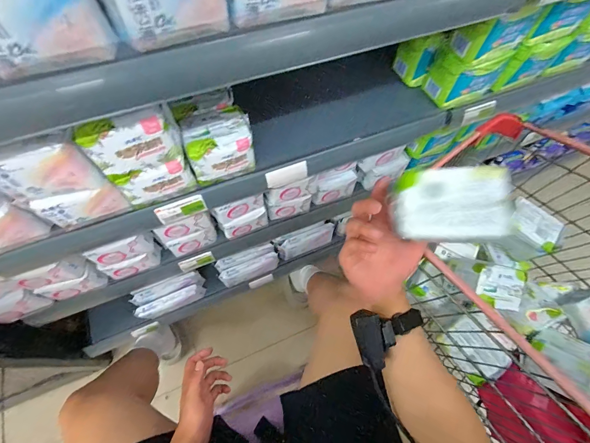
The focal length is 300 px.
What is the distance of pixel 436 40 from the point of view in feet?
1.807

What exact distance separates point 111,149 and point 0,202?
0.171 m

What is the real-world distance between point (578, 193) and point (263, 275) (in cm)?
79.0

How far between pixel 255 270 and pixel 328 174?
1.251 feet

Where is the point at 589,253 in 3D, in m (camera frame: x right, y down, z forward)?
(0.592, 0.064, 0.604)

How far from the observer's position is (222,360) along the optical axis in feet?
1.894

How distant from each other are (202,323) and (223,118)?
787mm

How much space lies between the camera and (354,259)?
0.392 metres

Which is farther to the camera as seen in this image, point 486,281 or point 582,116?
point 582,116

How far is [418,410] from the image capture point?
0.368m

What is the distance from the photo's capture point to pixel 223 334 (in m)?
1.047

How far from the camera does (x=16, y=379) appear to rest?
0.889m

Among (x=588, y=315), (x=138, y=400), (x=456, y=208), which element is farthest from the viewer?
(x=588, y=315)

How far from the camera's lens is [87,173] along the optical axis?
395 mm

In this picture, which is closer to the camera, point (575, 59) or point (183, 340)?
point (575, 59)

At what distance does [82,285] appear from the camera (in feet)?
2.069

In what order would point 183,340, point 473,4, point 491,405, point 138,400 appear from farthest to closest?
point 183,340 > point 491,405 > point 138,400 > point 473,4

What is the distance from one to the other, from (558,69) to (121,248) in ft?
3.249

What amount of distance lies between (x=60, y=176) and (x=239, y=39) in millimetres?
280

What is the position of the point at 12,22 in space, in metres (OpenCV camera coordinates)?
(-0.224, -0.158, 0.238)

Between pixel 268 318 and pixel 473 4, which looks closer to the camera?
pixel 473 4

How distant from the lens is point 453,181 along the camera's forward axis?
320 millimetres

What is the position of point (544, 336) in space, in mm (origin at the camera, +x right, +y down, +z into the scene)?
(471, 216, 567)
